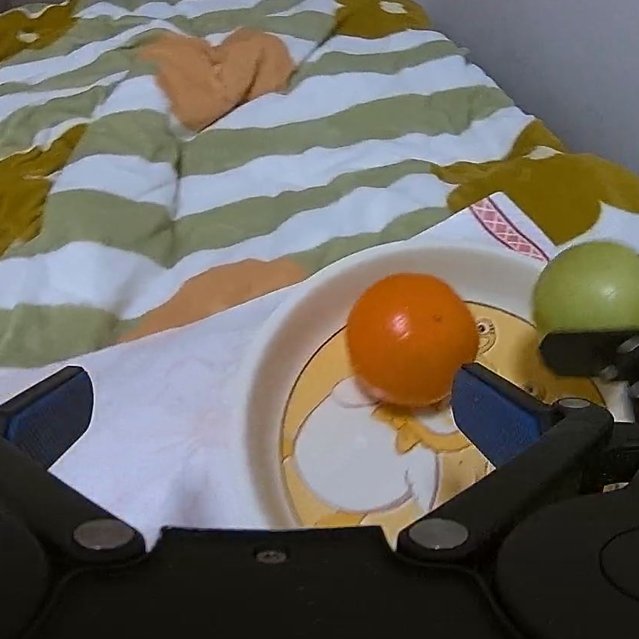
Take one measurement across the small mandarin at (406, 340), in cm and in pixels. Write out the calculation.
Real size ~ 5.6 cm
Opposite edges: (369, 392), (448, 285)
Size in the image = sqrt((448 - 369)**2 + (392 - 285)**2) = 133 px
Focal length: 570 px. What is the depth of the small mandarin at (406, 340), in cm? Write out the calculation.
Depth = focal length * real size / size in the image = 570 * 5.6 / 133 = 24.0 cm
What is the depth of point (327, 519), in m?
0.212
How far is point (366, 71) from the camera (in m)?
0.782
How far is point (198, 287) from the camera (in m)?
0.513
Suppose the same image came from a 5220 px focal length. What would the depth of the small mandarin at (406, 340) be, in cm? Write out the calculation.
Depth = focal length * real size / size in the image = 5220 * 5.6 / 133 = 219.8 cm
